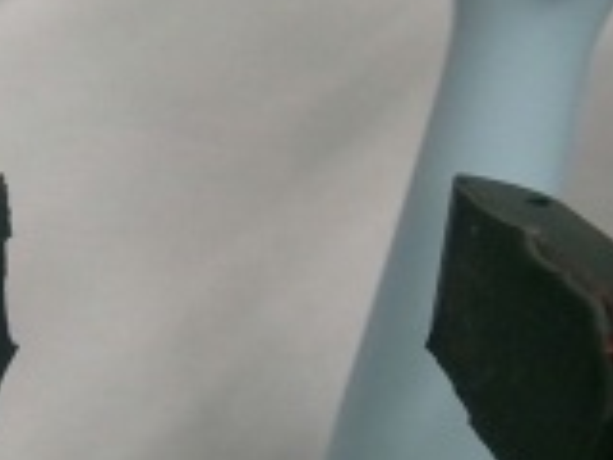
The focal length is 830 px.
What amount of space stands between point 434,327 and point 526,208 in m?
0.019

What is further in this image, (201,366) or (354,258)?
(354,258)

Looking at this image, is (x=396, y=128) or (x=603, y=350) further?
(x=396, y=128)

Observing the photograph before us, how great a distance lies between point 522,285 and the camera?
92 millimetres

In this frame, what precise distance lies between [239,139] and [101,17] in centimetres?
5.3

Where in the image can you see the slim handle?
(442, 389)

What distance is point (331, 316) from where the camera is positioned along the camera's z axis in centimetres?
19.9

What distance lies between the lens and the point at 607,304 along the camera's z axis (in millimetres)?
82

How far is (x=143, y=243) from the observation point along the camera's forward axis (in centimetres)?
19.5

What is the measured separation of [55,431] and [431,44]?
157 millimetres

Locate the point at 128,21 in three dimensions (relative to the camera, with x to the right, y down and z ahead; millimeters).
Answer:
(-49, -57, 229)

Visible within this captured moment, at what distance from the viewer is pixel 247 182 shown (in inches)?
8.36

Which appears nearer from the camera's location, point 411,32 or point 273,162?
point 273,162

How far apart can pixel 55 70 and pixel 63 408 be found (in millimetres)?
92

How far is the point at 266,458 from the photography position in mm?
177

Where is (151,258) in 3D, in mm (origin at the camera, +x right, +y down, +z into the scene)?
(-37, 7, 194)

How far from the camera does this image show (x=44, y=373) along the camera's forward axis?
0.172 meters

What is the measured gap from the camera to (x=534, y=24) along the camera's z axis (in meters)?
0.119
